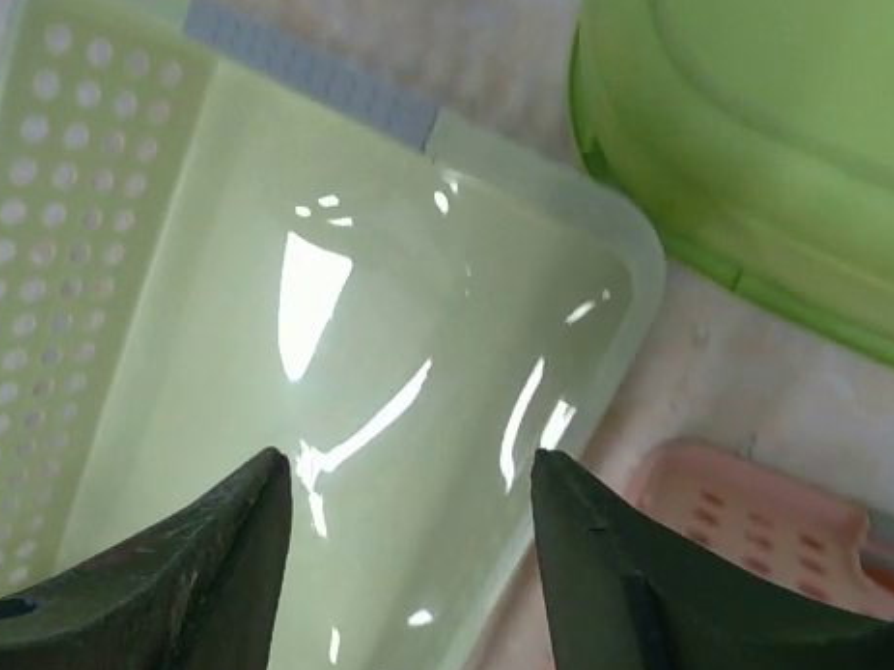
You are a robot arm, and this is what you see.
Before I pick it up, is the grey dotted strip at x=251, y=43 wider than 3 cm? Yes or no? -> no
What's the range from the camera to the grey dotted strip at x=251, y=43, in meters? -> 0.191 m
